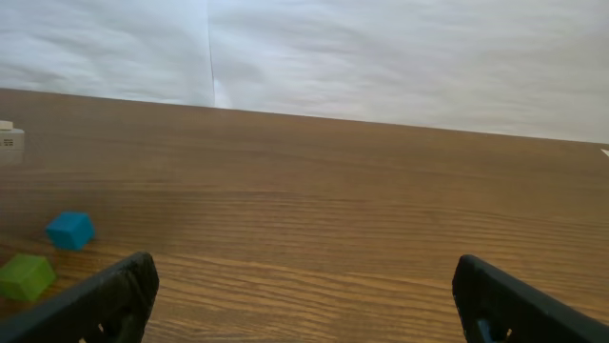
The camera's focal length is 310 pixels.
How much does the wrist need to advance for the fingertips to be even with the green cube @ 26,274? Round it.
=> 4 inches.
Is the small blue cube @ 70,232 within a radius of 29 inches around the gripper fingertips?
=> Yes.
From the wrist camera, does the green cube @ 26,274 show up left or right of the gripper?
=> Left.
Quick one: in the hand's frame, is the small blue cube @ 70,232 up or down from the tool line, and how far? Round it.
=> 5 inches down.
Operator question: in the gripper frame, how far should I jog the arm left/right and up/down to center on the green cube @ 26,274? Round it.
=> 9 inches left, then 5 inches down.
